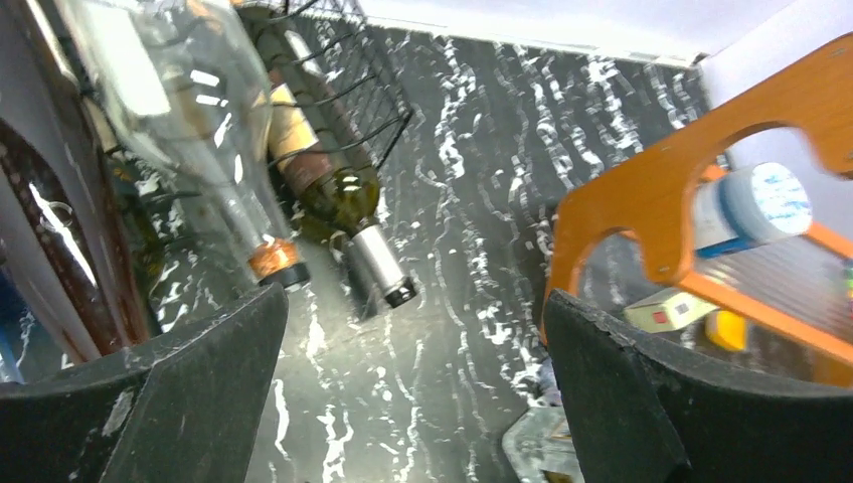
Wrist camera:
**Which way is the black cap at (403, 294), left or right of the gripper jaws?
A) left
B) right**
A)

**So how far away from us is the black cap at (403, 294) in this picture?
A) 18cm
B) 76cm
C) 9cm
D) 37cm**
D)

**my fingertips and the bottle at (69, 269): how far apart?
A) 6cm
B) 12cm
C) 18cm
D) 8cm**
C)

